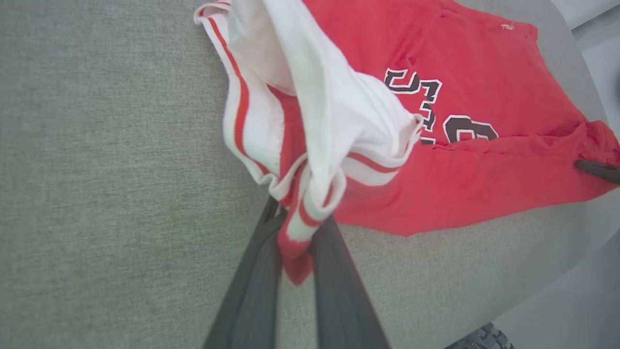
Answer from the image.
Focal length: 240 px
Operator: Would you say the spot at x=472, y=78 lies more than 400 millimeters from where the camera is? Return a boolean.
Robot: false
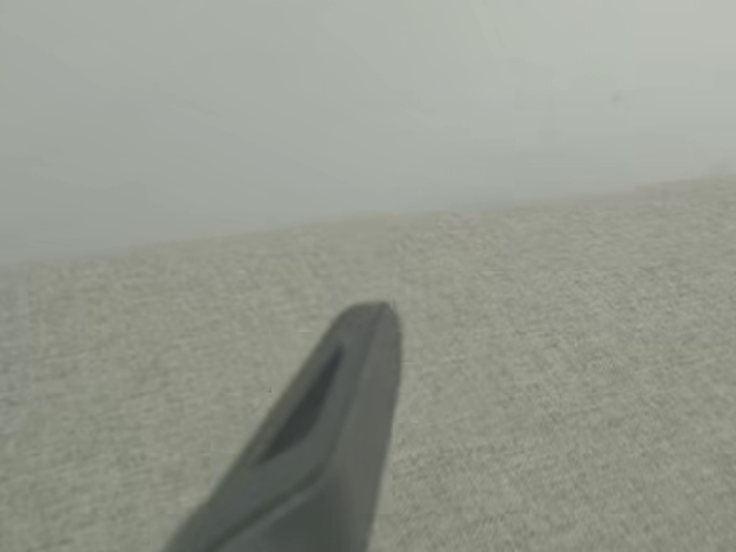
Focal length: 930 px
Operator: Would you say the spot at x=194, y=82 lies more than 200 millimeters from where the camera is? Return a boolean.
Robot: true
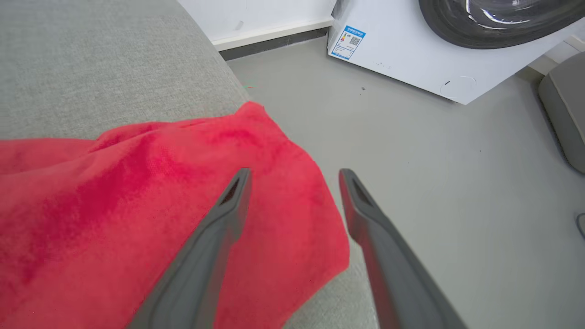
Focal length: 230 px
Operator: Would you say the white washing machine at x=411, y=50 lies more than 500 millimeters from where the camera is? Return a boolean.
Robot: true
